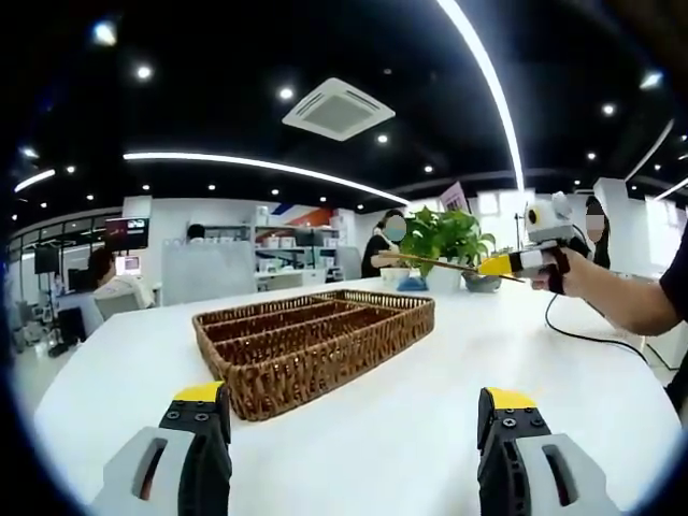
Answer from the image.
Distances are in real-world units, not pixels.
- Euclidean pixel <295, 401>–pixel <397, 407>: 3in
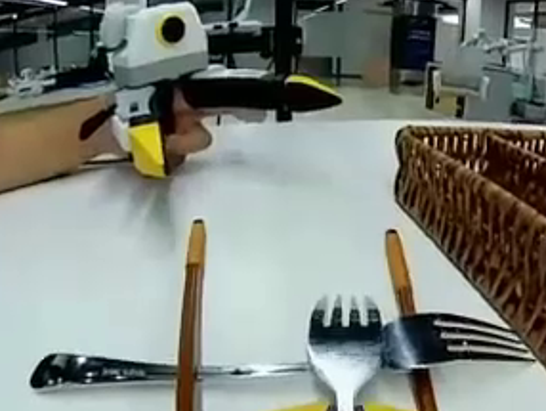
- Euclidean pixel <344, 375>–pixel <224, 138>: 16in
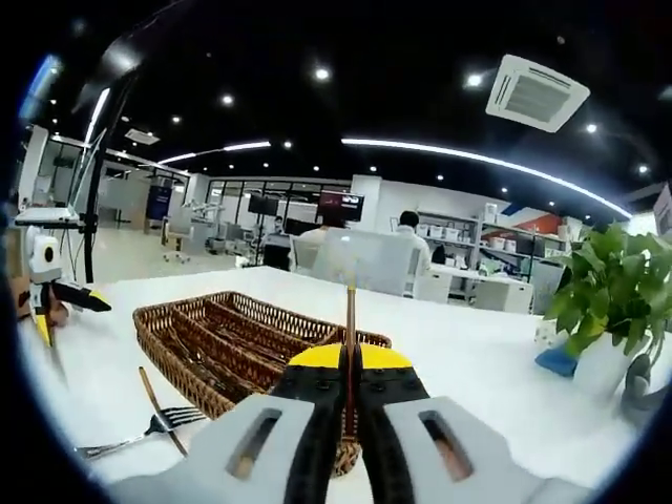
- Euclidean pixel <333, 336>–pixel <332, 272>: 30in
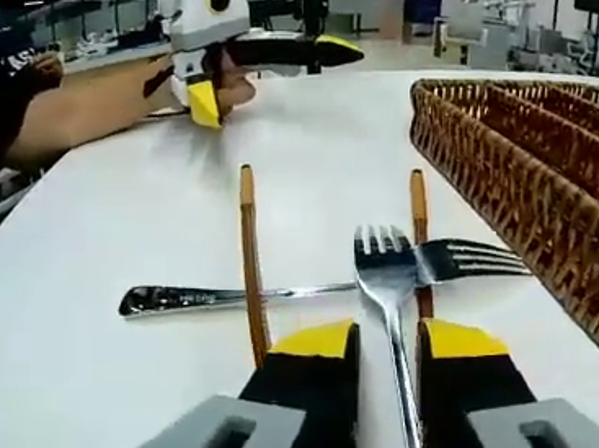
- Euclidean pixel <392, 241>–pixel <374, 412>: 3in
